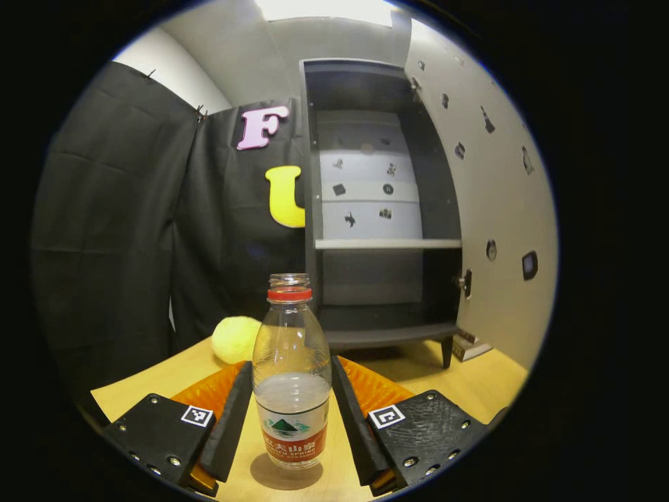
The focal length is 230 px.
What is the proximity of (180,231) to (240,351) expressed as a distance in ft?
2.65

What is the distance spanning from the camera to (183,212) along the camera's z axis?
91.5cm

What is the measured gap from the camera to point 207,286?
88.2 centimetres

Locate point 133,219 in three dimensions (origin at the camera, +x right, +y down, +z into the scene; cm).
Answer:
(-87.9, -17.1, 66.9)

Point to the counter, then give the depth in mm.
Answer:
(153, 380), 297 mm

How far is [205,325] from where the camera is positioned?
879mm

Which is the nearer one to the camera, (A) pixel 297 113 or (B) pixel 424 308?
(B) pixel 424 308

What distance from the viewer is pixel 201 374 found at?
39.1 centimetres

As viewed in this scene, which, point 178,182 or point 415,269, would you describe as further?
point 178,182

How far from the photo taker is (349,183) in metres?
0.70

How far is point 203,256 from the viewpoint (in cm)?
88.3

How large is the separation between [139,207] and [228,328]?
2.624 feet

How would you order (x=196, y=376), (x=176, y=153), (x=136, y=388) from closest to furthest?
(x=136, y=388) → (x=196, y=376) → (x=176, y=153)

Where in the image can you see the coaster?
(282, 480)

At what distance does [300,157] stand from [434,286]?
0.83 metres

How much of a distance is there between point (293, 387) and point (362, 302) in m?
0.61

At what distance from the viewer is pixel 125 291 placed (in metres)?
0.60

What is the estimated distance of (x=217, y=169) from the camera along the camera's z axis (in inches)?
37.40

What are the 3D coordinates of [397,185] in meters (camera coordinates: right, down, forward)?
(0.221, -0.246, 0.699)

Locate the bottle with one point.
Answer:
[292,376]
